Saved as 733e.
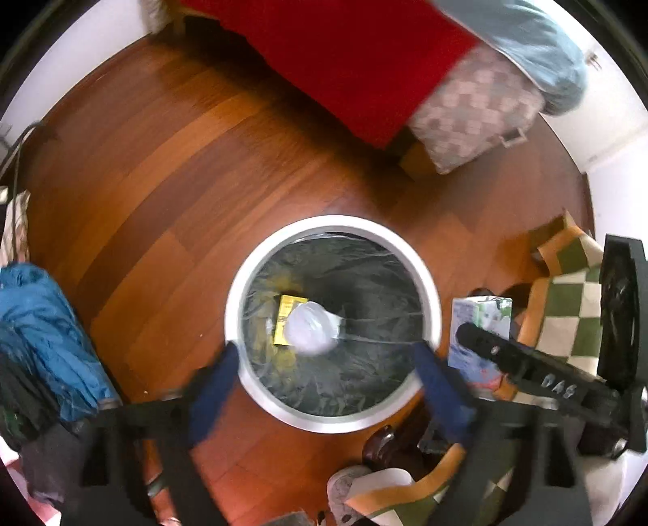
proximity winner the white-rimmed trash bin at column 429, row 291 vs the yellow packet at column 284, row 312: the white-rimmed trash bin
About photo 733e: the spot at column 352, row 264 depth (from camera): 14.5 inches
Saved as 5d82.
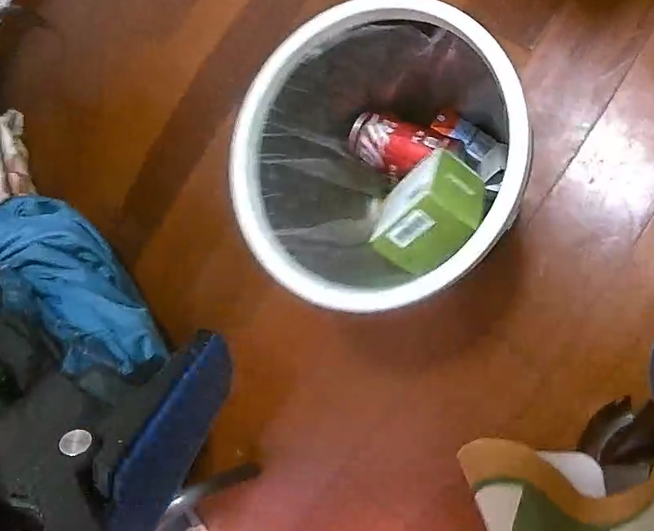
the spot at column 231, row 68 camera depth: 31.6 inches
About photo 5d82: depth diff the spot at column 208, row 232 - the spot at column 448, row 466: 7.6 inches
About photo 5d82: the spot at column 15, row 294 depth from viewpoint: 25.8 inches
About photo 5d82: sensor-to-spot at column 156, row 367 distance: 27.3 inches
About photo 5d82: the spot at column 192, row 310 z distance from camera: 31.5 inches
